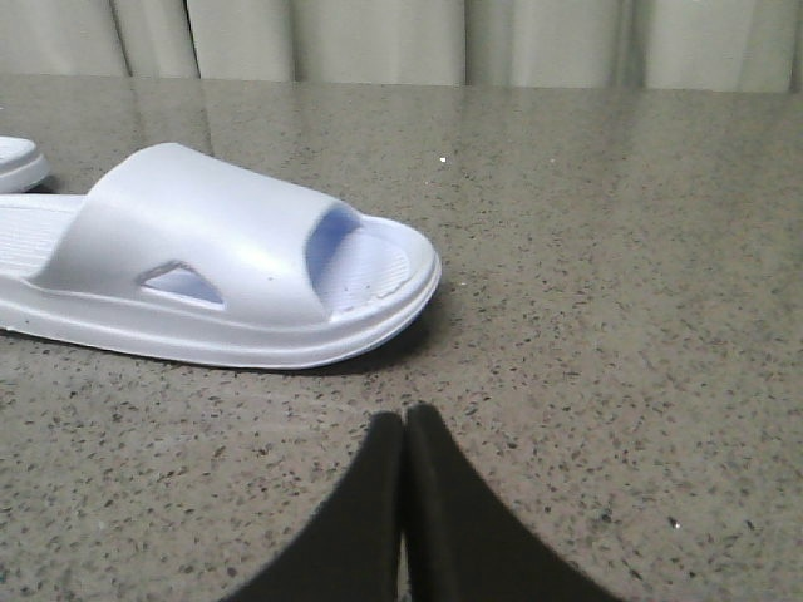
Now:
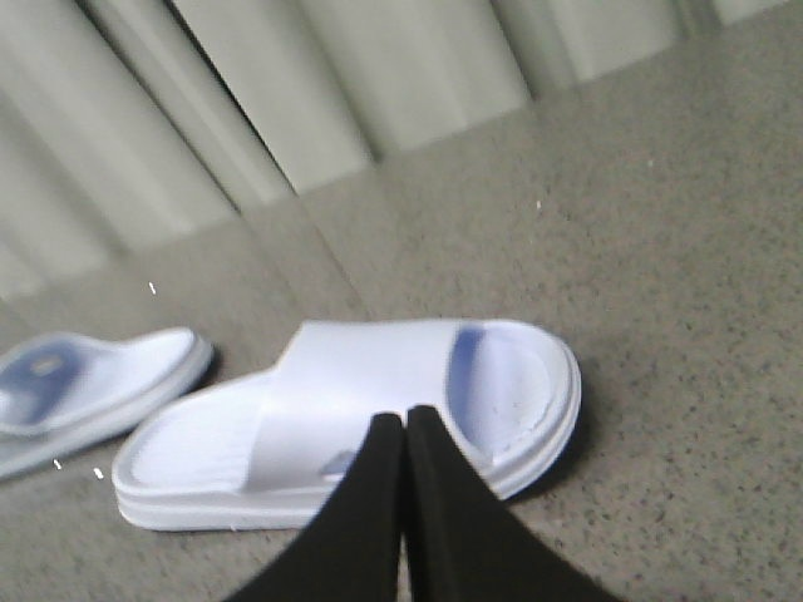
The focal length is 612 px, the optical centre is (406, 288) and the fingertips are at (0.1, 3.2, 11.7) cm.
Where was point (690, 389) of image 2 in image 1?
[530, 326]
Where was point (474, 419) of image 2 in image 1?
[324, 289]
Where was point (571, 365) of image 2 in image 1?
[435, 261]
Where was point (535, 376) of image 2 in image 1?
[396, 266]
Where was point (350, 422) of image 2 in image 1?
[186, 239]
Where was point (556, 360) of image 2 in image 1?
[423, 254]
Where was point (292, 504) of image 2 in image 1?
[91, 314]
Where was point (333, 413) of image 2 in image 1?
[166, 226]
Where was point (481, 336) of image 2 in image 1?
[354, 228]
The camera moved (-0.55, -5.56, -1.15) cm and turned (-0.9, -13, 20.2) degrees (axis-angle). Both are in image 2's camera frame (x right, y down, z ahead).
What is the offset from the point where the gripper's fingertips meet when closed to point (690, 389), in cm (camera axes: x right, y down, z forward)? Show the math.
In image 1: (530, 326)
Lens distortion: small
Corrected for the turn = (530, 326) rotated by (0.9, 13, -20.2) degrees = (686, 245)
Disparity in y = 245 - 389 = -144 px
Pixels from centre = 245 - 288 = -43 px
Depth = (focal length * move down - pixels from centre * move ahead) / disparity = (612 * (-5.56) - (-43) * (-1.15)) / (-144) = (-3402.72 - 49.45) / (-144) = -3452.17 / (-144) = 24.0 cm
Right of the camera ≈ 11.0 cm
Down from the camera ≈ 3.9 cm
Offset = (right, down, depth) - fingertips = (11.0, 3.9, 24.0) - (0.1, 3.2, 11.7) = (10.9, 0.7, 12.3) cm
Between the fingers? no
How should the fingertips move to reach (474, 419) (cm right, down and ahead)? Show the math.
In image 1: (324, 289)
Lens distortion: small
Corrected for the turn = (324, 289) rotated by (0.9, 13, -20.2) degrees = (464, 283)
Disparity in y = 283 - 419 = -136 px
Pixels from centre = 283 - 288 = -5 px
Depth = (focal length * move down - pixels from centre * move ahead) / disparity = (612 * (-5.56) - (-5) * (-1.15)) / (-136) = (-3402.72 - 5.75) / (-136) = -3408.47 / (-136) = 25.1 cm
Right of the camera = (x - centre x) * depth / focal length = (474 - 406) * 25.1 / 612 = 2.8 cm
Down from the camera = (y - centre y) * depth / focal length = (419 - 288) * 25.1 / 612 = 5.4 cm
Offset = (right, down, depth) - fingertips = (2.8, 5.4, 25.1) - (0.1, 3.2, 11.7) = (2.7, 2.2, 13.4) cm
Between the fingers? no
